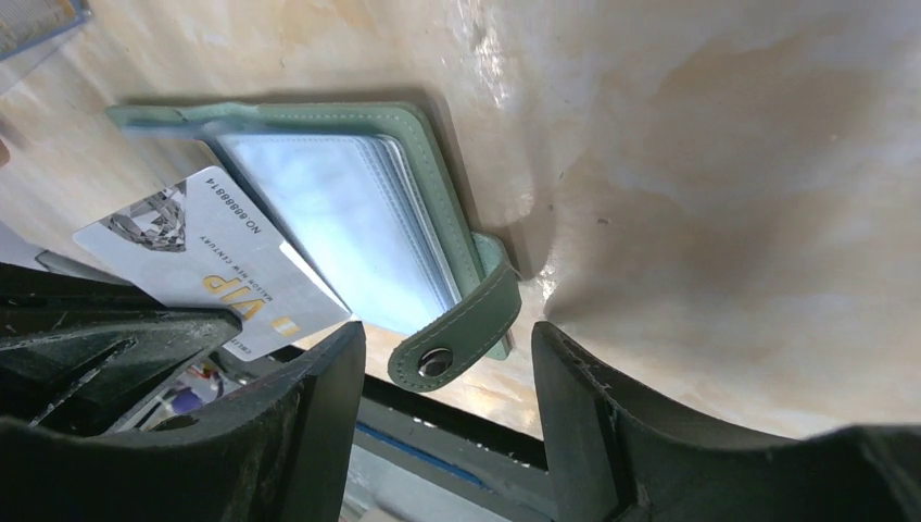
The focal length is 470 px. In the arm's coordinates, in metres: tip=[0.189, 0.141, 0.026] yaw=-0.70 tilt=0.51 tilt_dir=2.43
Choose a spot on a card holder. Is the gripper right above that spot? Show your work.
Card holder: at (462, 337)
Where the gripper would land: (459, 312)
Offset right in the picture ≈ 0.011 m
Offset up in the picture ≈ 0.021 m (measured parallel to the ground, though from here the point appears below the landing spot)
Picture right, in the arm's axes = (cos(yaw), sin(yaw)) = (cos(-0.70), sin(-0.70)) = (0.765, -0.644)
Picture up, in the arm's axes = (-sin(yaw), cos(yaw)) = (0.644, 0.765)
Move = offset right × picture right + offset up × picture up = 0.011 × (0.765, -0.644) + 0.021 × (0.644, 0.765) = (0.022, 0.009) m
Target = tip + move = (0.189, 0.141) + (0.022, 0.009) = (0.211, 0.150) m
Length of the move = √(0.022² + 0.009²) = 0.024 m
Lined up (within 0.02 m)? 0.024 ≥ 0.02, so no
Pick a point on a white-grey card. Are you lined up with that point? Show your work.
White-grey card: at (190, 244)
Where the gripper would land: (459, 312)
Offset right in the picture ≈ -0.090 m
Offset up in the picture ≈ 0.009 m
Picture right, in the arm's axes = (cos(yaw), sin(yaw)) = (cos(-0.70), sin(-0.70)) = (0.765, -0.644)
Picture up, in the arm's axes = (-sin(yaw), cos(yaw)) = (0.644, 0.765)
Move = offset right × picture right + offset up × picture up = -0.090 × (0.765, -0.644) + 0.009 × (0.644, 0.765) = (-0.063, 0.065) m
Target = tip + move = (0.189, 0.141) + (-0.063, 0.065) = (0.126, 0.206) m
Length of the move = √((-0.063)² + 0.065²) = 0.091 m
Lined up (within 0.02 m)? 0.091 ≥ 0.02, so no
